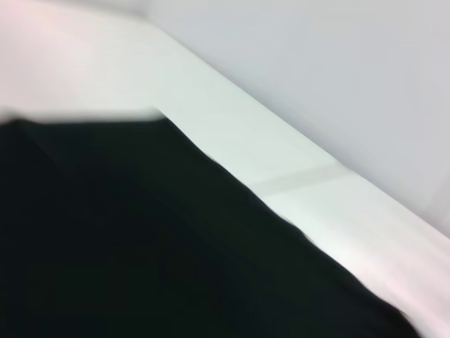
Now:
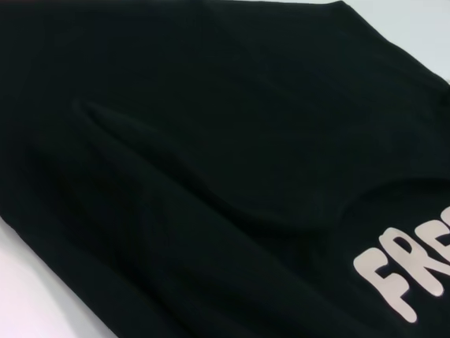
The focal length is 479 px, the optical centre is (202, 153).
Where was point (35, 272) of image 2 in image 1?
out of view
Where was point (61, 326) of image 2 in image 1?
out of view
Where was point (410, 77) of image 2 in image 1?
[214, 185]
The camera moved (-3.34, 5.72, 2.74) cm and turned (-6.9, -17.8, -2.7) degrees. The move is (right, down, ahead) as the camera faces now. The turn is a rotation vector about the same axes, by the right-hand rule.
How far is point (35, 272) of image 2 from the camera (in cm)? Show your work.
In image 1: out of view, so can't triangulate
Estimated depth ~ 22.6 cm
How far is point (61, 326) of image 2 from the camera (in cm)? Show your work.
In image 1: out of view, so can't triangulate
Estimated depth ~ 21.1 cm
